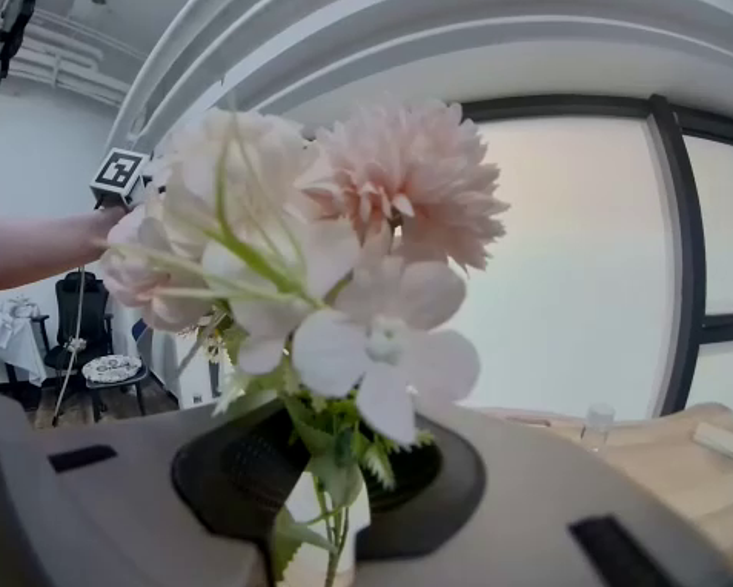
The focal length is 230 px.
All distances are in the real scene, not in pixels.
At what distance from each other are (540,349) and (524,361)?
0.238ft

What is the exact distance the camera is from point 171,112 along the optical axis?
77.3 centimetres

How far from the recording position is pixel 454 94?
0.71 metres

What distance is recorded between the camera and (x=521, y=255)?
0.80 metres

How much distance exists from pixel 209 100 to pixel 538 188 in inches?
62.61

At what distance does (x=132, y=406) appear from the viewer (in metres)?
1.24

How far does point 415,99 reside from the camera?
74.8cm

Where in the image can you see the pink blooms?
(341,238)

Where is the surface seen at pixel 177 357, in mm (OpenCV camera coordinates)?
(-1224, 450, 1206)

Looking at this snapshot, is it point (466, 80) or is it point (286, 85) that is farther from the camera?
point (286, 85)

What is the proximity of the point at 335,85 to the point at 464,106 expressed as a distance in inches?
20.76

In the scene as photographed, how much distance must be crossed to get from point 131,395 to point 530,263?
2.79m

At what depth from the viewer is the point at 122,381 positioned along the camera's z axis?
0.93 metres

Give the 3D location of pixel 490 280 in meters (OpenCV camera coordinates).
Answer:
(0.477, -0.045, 0.855)

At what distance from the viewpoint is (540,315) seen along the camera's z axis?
78.1cm

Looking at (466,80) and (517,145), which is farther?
(517,145)

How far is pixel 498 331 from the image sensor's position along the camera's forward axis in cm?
85.0
